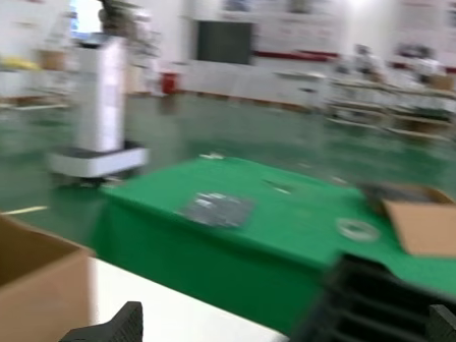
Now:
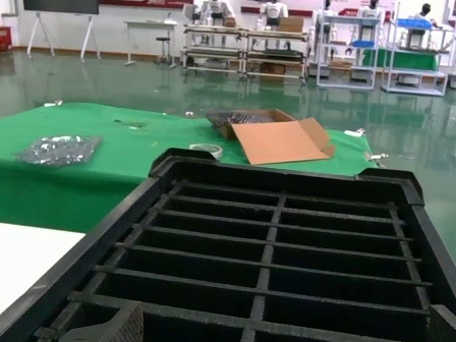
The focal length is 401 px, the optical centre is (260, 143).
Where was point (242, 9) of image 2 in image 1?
[390, 64]
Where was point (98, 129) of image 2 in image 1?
[250, 189]
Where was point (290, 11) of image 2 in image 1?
[443, 68]
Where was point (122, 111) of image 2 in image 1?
[273, 170]
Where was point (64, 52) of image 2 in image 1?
[220, 97]
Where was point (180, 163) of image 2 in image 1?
[355, 274]
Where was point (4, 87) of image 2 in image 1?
[168, 125]
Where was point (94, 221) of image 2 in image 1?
[239, 287]
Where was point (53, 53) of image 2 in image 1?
[210, 97]
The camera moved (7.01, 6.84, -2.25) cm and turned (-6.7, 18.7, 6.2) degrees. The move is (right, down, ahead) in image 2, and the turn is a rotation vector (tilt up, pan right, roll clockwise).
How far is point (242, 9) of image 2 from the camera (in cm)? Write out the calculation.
Same point in image 1: (390, 64)
Lens distortion: small
With the camera's turn undone = (390, 64) rotated by (6.7, -18.7, -6.2) degrees = (245, 12)
Disparity in x = 245 − 242 = 3 px, too small to triangulate
Estimated depth ≈ 684.7 cm
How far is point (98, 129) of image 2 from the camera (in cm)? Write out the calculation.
Same point in image 1: (250, 189)
Lens distortion: small
With the camera's turn undone = (250, 189) rotated by (6.7, -18.7, -6.2) degrees = (117, 151)
Disparity in y = 151 − 129 = 22 px
Pixels from centre = 151 − 143 = 8 px
Depth = (focal length × move down − pixels from centre × move ahead) ÷ disparity = (401 × 6.84 − 8 × (-2.25)) ÷ 22 = (2742.84 − (-18)) ÷ 22 = 2760.84 ÷ 22 = 125.5 cm
